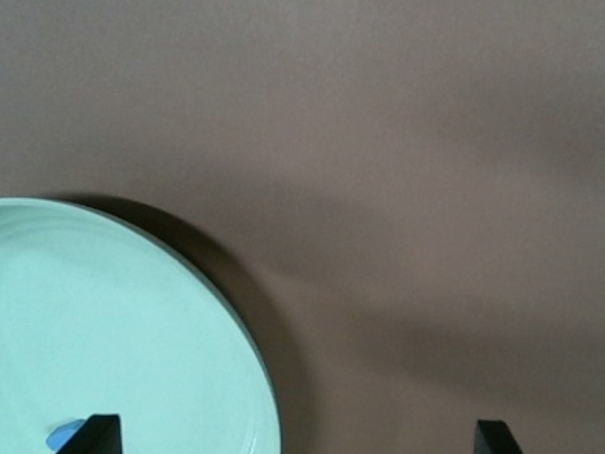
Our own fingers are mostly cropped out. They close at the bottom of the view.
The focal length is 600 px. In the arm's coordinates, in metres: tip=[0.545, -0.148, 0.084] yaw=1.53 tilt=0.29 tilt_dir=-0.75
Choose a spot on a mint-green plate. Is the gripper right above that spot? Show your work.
Mint-green plate: at (34, 315)
Going straight down, the gripper lands at: (353, 306)
Gap right in the picture ≈ -0.155 m
Gap up in the picture ≈ -0.017 m
Picture right, in the arm's axes = (cos(yaw), sin(yaw)) = (cos(1.53), sin(1.53)) = (0.041, 0.999)
Picture up, in the arm's axes = (-sin(yaw), cos(yaw)) = (-0.999, 0.041)
Move = gap right * picture right + gap up * picture up = -0.155 * (0.041, 0.999) + (-0.017) * (-0.999, 0.041) = (0.011, -0.156) m
Target = tip + move = (0.545, -0.148) + (0.011, -0.156) = (0.556, -0.304) m
Distance to move = sqrt(0.011^2 + (-0.156)^2) = 0.156 m
Lined up (within 0.02 m)? 0.156 >= 0.02, so no
